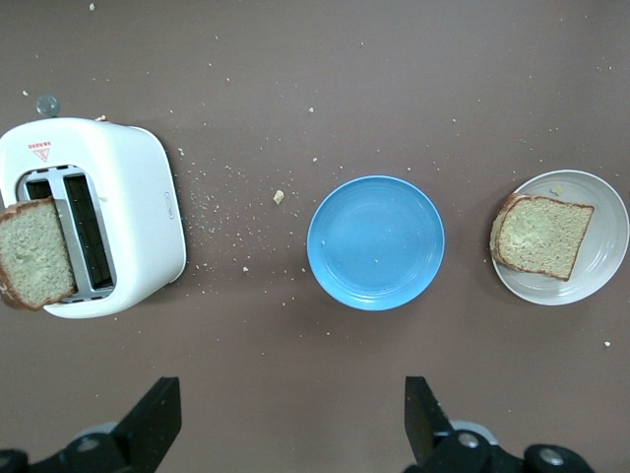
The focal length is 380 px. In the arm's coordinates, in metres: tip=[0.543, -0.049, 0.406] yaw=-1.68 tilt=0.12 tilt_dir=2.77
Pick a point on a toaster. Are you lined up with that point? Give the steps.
Toaster: at (103, 171)
Spot straight below the gripper: (319, 227)
Error right in the picture ≈ -0.223 m
Error up in the picture ≈ 0.087 m
Picture right, in the arm's axes = (cos(yaw), sin(yaw)) = (cos(-1.68), sin(-1.68)) = (-0.109, -0.994)
Picture up, in the arm's axes = (-sin(yaw), cos(yaw)) = (0.994, -0.109)
Move = error right * picture right + error up * picture up = -0.223 * (-0.109, -0.994) + 0.087 * (0.994, -0.109) = (0.111, 0.212) m
Target = tip + move = (0.543, -0.049) + (0.111, 0.212) = (0.654, 0.163) m
Distance to move = sqrt(0.111^2 + 0.212^2) = 0.239 m
Lined up (within 0.02 m)? 0.239 >= 0.02, so no
